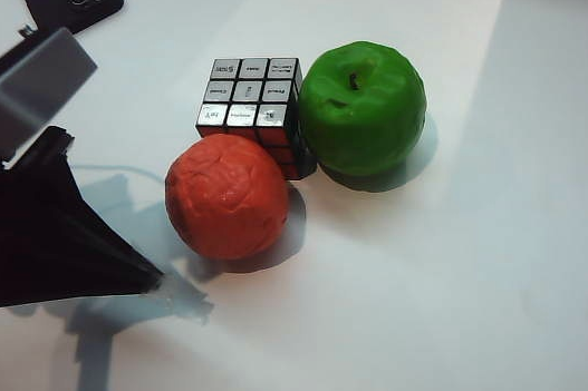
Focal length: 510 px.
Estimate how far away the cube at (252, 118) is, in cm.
31.6
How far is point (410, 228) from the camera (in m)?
0.320
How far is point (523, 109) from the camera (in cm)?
34.9
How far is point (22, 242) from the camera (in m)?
0.237
